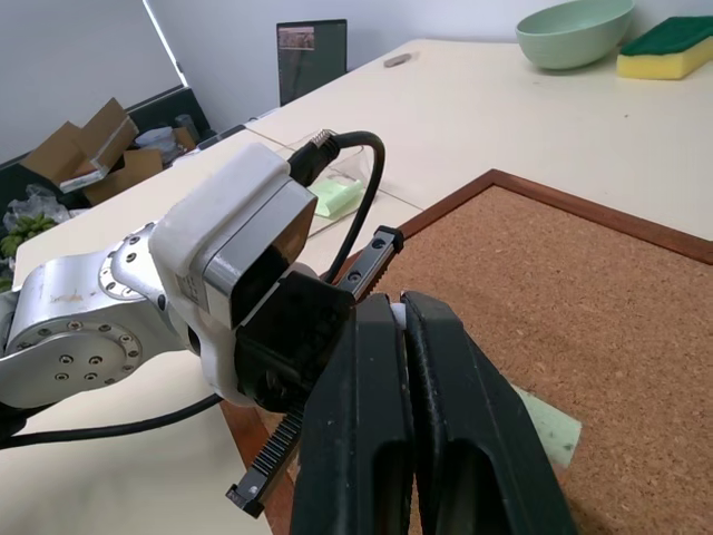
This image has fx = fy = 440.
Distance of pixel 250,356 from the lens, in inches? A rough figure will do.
6 in
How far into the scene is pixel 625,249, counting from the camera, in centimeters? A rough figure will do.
28 cm
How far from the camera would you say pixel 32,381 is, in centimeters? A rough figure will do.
21 cm
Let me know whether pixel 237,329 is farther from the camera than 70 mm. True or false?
true
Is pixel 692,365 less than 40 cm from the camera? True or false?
true
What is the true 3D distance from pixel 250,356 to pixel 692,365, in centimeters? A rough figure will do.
21 cm
